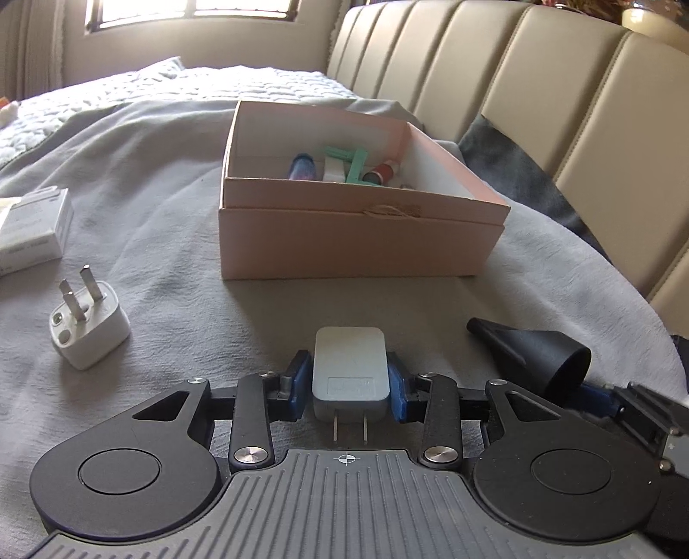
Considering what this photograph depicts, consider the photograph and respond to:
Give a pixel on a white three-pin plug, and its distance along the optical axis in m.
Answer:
[88,329], 0.119 m

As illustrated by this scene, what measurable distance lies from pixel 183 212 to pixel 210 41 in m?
1.98

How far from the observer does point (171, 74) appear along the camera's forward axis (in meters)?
0.74

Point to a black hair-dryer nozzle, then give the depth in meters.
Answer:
[534, 353], 0.151 meters

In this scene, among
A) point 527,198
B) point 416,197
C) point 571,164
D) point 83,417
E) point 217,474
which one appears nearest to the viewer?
point 217,474

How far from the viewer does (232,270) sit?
186 mm

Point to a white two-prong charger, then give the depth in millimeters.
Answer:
(350, 370), 127 millimeters

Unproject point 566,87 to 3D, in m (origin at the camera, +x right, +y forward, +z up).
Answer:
(0.282, 0.279, 0.251)

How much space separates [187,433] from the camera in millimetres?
64

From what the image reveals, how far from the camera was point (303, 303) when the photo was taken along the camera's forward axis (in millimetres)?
190

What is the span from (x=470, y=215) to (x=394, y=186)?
14.9cm

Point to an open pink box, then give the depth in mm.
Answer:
[358,241], 196 mm

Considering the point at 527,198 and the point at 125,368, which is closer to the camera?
the point at 125,368

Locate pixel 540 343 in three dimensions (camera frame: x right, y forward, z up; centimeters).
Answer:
(10.8, 15.2, -3.3)

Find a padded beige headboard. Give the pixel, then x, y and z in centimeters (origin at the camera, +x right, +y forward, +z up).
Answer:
(560,95), at (27.7, 29.2, 24.4)

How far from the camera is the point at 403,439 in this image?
13.0 centimetres

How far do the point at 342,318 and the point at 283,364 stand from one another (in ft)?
0.15

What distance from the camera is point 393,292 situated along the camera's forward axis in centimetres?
21.6

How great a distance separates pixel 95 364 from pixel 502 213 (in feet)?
0.90

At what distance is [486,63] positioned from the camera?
15.59 inches

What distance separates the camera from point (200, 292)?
178 millimetres

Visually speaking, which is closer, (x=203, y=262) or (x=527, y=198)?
(x=203, y=262)

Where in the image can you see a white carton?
(32, 228)
